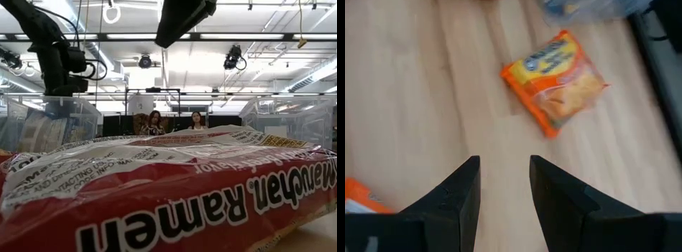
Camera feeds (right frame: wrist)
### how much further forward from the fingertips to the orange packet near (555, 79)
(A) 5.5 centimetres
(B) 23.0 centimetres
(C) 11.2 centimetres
(B)

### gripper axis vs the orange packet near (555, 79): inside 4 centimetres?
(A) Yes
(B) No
(B)

